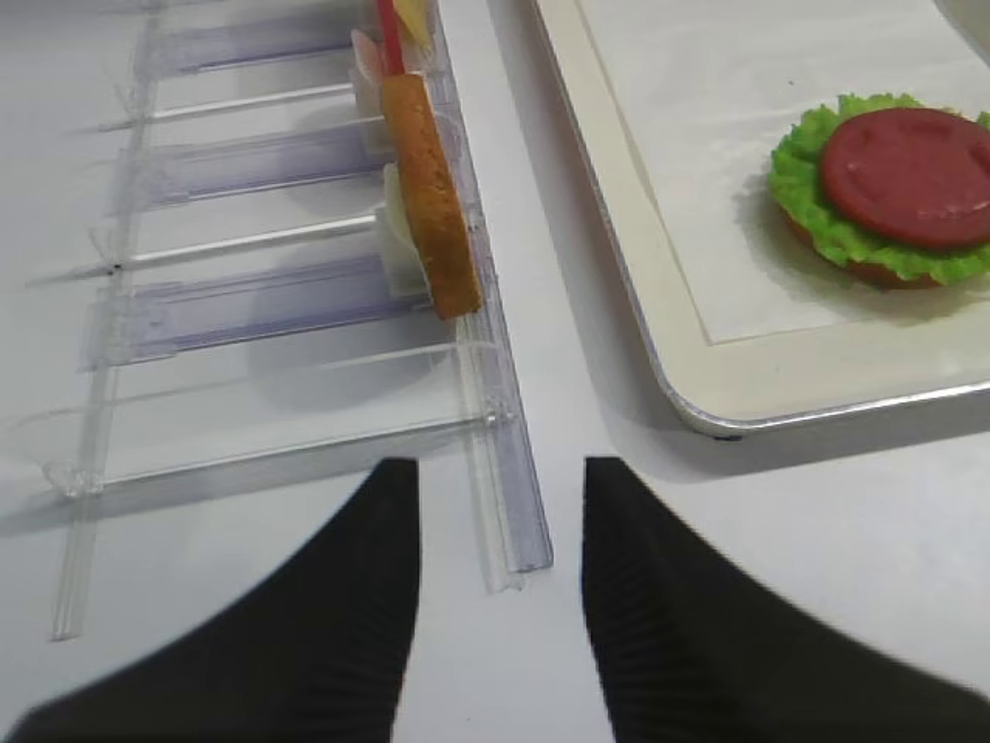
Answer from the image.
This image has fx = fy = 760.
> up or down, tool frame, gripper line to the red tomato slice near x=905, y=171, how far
up: 1.5 cm
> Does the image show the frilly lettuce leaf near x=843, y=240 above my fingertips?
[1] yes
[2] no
1
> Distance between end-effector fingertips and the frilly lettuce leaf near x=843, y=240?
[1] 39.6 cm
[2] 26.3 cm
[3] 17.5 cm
2
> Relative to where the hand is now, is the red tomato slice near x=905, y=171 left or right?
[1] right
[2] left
1
